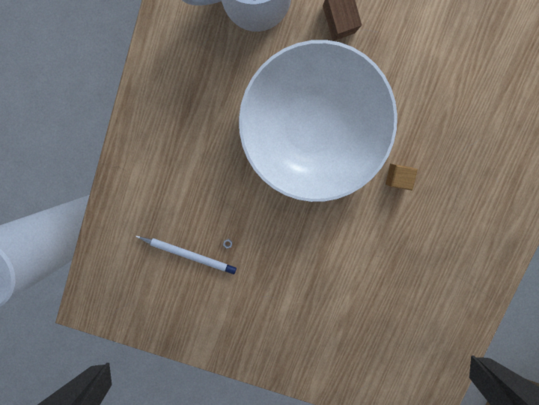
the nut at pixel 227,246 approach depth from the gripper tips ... 32.5 centimetres
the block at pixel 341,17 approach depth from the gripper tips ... 30.3 centimetres
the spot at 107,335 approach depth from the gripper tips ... 32.6 centimetres
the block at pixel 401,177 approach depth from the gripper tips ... 30.6 centimetres
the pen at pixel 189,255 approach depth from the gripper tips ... 32.0 centimetres
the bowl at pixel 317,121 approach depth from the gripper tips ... 32.8 centimetres
